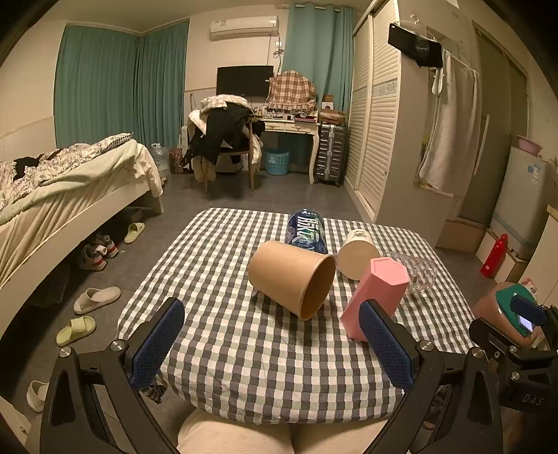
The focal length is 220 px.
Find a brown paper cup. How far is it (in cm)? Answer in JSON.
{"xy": [293, 277], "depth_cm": 22.9}
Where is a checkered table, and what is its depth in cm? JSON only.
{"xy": [243, 349], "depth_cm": 22.0}
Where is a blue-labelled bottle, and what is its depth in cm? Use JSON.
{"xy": [307, 230], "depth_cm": 33.1}
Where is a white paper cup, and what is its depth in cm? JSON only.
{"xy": [357, 253], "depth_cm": 31.4}
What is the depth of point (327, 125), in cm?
201.0
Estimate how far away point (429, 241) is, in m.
1.328
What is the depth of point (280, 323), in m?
0.253
